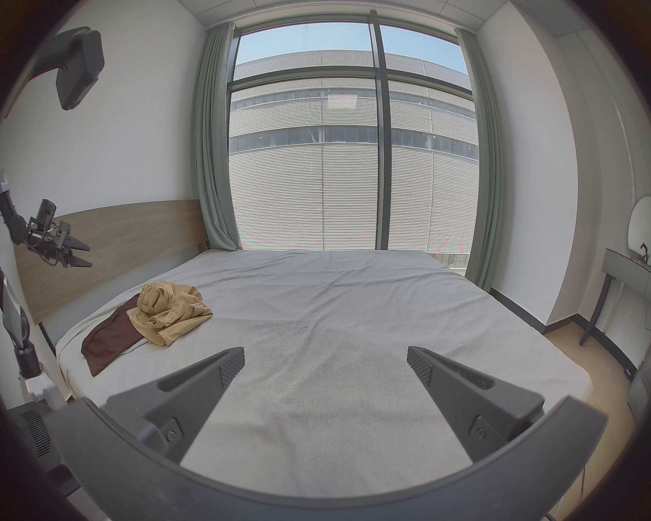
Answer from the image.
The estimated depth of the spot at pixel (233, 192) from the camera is 144.2 cm.
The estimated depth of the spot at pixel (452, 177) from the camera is 126.7 cm.
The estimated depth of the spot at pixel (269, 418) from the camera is 25.5 cm.
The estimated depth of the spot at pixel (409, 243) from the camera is 146.6 cm.
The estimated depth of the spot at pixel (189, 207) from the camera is 123.9 cm.
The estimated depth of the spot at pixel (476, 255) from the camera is 130.4 cm.
